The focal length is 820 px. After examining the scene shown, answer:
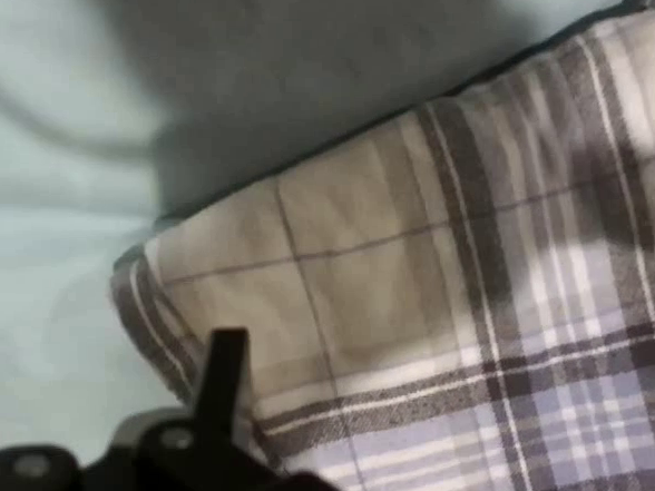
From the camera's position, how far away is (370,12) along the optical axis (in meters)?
0.276

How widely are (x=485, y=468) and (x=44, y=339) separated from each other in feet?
0.534

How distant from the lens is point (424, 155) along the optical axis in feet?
0.851

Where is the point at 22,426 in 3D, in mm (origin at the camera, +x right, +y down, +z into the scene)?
(-114, 68, 302)

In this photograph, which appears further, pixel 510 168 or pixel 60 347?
pixel 60 347

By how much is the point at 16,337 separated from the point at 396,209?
0.146m

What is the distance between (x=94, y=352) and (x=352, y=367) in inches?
3.87

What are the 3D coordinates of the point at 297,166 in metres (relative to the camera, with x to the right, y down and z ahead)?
(-0.010, -0.026, 0.269)

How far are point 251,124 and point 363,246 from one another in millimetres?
60

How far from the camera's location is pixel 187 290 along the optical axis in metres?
0.257

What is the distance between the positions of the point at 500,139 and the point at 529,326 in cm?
6.1

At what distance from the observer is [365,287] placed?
0.861 ft

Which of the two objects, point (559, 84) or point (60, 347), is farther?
point (60, 347)

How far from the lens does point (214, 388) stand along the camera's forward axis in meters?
0.133

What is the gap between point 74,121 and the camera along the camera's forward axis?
0.919 feet

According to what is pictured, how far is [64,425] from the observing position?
0.302 meters

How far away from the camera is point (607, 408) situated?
269 mm

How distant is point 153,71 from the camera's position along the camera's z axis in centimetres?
27.8

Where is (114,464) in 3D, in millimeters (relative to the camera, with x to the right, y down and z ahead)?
(-31, 32, 116)
